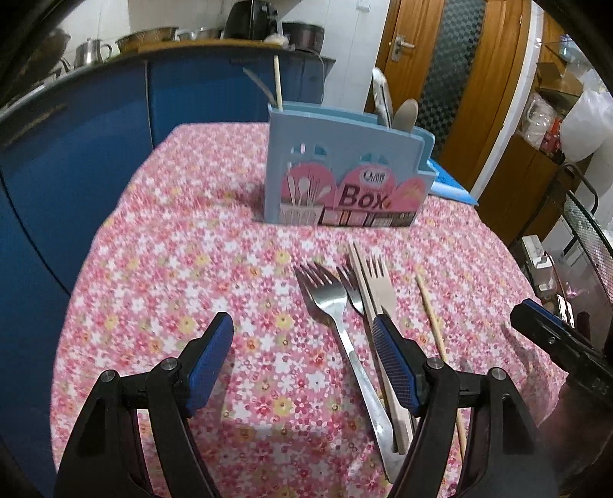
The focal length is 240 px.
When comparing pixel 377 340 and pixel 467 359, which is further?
pixel 467 359

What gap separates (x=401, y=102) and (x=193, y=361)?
1488mm

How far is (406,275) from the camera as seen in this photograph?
0.695 ft

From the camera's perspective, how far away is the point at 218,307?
162 mm

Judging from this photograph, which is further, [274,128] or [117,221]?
[117,221]

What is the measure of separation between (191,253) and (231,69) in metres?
0.692

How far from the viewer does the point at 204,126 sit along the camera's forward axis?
407 mm

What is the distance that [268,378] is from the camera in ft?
0.439

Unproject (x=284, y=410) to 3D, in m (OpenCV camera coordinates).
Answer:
(-0.013, 0.095, 0.121)

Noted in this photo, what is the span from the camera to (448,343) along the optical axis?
0.168 metres

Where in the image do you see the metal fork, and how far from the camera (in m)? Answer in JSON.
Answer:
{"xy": [333, 306], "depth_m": 0.160}

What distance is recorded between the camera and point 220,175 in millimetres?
281

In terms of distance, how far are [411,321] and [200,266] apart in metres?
0.183

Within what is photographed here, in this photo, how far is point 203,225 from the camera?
0.704 ft

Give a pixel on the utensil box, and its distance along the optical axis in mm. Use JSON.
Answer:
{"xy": [345, 172], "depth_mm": 202}

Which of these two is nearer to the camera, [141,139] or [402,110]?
[402,110]

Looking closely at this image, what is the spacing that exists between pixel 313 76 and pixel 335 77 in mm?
262

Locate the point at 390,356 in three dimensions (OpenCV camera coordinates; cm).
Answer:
(3.6, 4.3, 8.9)

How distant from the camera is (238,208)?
0.816 feet
